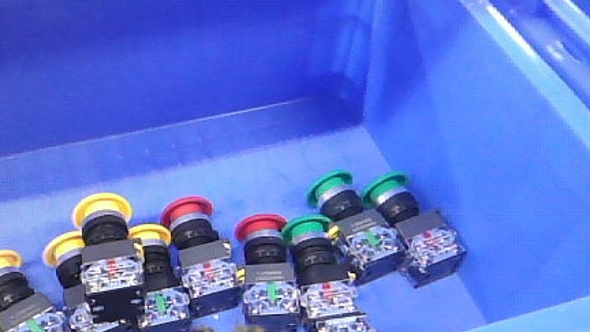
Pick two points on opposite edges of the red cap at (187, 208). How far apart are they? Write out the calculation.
True size ≈ 3.6 cm
Opposite edges: (161, 216), (211, 202)
Apparent size = √((211 - 161)² + (216 - 202)²) = 52 px
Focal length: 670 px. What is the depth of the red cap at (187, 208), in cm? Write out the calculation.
Depth = focal length · true size / apparent size = 670 · 3.6 / 52 = 46.4 cm
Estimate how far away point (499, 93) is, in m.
0.385
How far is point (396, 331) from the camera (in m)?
0.441
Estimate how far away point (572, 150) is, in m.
0.341
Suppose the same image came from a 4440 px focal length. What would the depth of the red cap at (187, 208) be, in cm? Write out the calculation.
Depth = focal length · true size / apparent size = 4440 · 3.6 / 52 = 307.4 cm
